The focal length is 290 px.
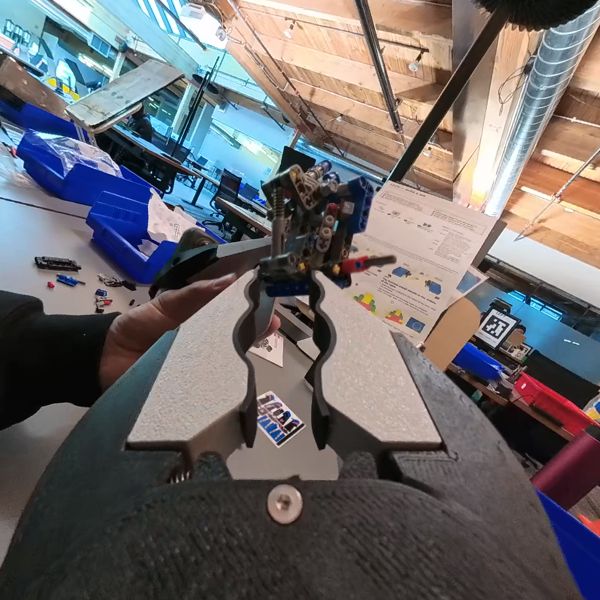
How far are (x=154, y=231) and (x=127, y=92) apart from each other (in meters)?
0.96

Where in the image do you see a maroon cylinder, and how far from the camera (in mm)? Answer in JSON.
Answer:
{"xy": [579, 468], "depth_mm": 534}

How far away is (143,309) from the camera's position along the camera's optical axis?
215mm

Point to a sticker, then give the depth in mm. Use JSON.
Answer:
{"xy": [279, 422], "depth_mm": 425}

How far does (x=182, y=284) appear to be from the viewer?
0.759 ft

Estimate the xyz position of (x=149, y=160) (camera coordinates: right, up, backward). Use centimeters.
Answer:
(-166.7, 154.4, -315.5)

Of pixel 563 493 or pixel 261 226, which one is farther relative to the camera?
pixel 261 226

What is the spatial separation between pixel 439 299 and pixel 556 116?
4.57m

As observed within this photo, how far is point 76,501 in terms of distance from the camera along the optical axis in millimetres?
51

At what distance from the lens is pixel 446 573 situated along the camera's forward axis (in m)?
0.04

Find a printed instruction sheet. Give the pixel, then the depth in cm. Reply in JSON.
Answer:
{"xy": [423, 251], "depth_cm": 68.8}

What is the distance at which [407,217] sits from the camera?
0.74m

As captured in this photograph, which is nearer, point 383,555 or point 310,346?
point 383,555

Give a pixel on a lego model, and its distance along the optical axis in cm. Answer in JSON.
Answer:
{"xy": [309, 228], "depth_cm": 15.9}

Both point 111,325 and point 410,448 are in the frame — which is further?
point 111,325

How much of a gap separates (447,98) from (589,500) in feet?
14.54

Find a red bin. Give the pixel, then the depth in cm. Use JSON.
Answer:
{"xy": [549, 399], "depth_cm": 153.0}

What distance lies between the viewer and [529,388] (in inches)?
65.34

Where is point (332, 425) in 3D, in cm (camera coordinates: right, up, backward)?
(0.8, -3.0, -7.1)

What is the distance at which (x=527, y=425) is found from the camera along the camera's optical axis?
1632 millimetres

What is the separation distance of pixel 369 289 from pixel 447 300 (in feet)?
0.51

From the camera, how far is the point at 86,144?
0.80 m
